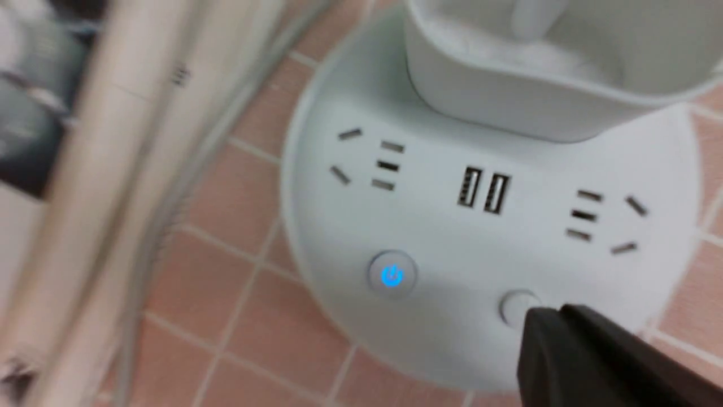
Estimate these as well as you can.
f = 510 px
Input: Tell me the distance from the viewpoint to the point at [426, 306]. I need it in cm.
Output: That's 17 cm.
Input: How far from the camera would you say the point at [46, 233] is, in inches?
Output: Looks like 7 in.
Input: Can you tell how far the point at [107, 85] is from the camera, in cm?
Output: Looks like 17 cm.
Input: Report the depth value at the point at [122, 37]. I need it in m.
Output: Maybe 0.17 m.
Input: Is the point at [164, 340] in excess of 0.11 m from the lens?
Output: yes
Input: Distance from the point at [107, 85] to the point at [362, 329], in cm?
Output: My estimate is 12 cm.
